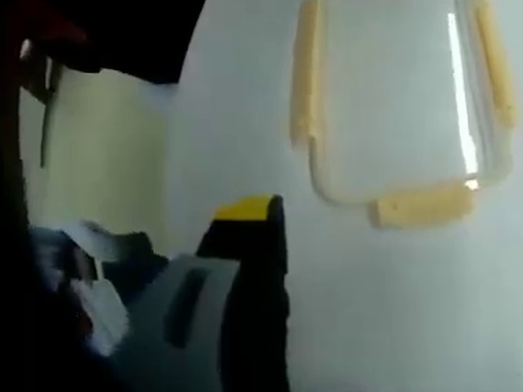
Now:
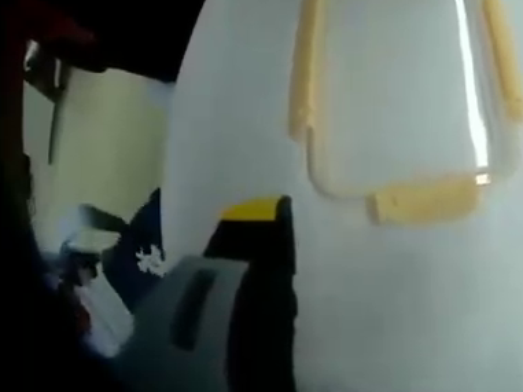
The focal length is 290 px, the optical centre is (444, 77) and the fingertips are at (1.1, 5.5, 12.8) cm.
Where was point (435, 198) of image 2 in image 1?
[433, 203]
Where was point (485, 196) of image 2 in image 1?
[478, 200]
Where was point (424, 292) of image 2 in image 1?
[423, 291]
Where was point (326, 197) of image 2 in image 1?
[329, 203]
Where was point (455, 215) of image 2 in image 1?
[450, 219]
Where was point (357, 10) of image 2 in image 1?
[353, 20]
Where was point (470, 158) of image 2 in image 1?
[461, 165]
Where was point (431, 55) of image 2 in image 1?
[425, 65]
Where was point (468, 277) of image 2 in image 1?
[464, 277]
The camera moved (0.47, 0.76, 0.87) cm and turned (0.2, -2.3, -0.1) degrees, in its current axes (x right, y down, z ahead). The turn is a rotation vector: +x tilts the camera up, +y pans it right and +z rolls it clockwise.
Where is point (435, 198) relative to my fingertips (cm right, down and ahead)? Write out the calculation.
Match in image 1: (433, 203)
Lens distortion: small
With the camera's turn undone = (433, 203) rotated by (-0.2, 2.3, 0.1) degrees = (444, 204)
Parallax in x = 444 − 435 = 9 px, too small to triangulate
Depth by eye ≈ 17.1 cm
Right of the camera ≈ -0.6 cm
Down from the camera ≈ 7.6 cm
Offset = (right, down, depth) − fingertips = (-0.6, 7.6, 17.1) − (1.1, 5.5, 12.8) = (-1.7, 2.1, 4.3) cm
Between the fingers? no
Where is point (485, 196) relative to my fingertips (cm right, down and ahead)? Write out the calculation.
Match in image 1: (478, 200)
Lens distortion: small
With the camera's turn undone = (478, 200) rotated by (-0.2, 2.3, 0.1) degrees = (490, 202)
Parallax in y = 202 − 196 = 6 px, too small to triangulate
Depth by eye ≈ 17.9 cm
Right of the camera ≈ 2.7 cm
Down from the camera ≈ 7.8 cm
Offset = (right, down, depth) − fingertips = (2.7, 7.8, 17.9) − (1.1, 5.5, 12.8) = (1.6, 2.3, 5.1) cm
Between the fingers? no
